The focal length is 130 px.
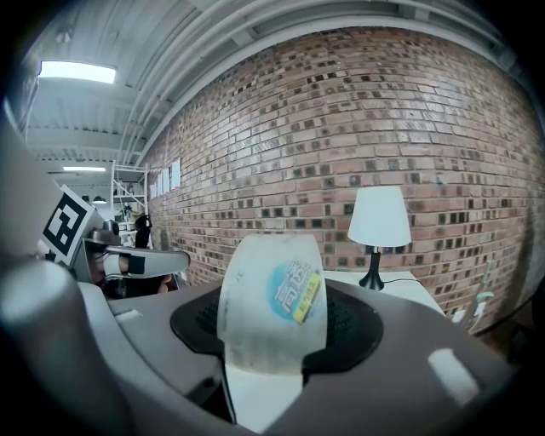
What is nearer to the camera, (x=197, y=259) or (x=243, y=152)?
(x=243, y=152)

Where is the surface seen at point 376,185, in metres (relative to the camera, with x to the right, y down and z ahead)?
(0.416, -0.125, 0.434)

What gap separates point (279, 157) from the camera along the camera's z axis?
60.5cm

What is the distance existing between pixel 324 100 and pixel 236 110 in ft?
1.862

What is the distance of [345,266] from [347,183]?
364 mm

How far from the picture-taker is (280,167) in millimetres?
608

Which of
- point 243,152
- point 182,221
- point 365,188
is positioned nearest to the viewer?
point 365,188

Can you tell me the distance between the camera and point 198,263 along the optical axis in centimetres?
100.5

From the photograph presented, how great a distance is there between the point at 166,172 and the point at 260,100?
131.8cm

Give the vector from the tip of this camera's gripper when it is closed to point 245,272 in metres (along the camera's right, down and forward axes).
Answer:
(-0.011, -0.018, -0.032)

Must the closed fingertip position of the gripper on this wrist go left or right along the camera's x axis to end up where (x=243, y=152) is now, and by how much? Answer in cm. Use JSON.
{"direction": "left", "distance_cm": 17.8}

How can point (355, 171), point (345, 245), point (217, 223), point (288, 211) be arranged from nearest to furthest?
point (355, 171) < point (345, 245) < point (288, 211) < point (217, 223)

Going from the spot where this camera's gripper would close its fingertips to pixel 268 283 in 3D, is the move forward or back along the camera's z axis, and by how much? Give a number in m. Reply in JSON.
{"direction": "back", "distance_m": 0.039}

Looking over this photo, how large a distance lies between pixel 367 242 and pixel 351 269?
261 mm

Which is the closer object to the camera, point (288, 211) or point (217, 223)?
point (288, 211)

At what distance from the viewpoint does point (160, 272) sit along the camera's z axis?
0.363 feet

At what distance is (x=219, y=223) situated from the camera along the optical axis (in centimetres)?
83.1

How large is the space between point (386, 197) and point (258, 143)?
0.643m

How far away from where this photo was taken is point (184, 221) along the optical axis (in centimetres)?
104.9

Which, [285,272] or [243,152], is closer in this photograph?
[285,272]

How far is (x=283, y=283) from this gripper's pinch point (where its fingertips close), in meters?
0.042

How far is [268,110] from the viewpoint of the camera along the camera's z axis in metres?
0.604

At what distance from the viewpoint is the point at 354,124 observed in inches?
17.27

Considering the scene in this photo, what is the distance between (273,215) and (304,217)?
0.157 meters

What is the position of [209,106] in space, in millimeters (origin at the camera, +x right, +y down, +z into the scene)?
(-557, -930, 824)

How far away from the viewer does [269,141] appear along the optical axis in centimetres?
62.1

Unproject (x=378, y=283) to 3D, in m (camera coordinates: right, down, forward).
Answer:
(0.374, 0.242, 0.355)
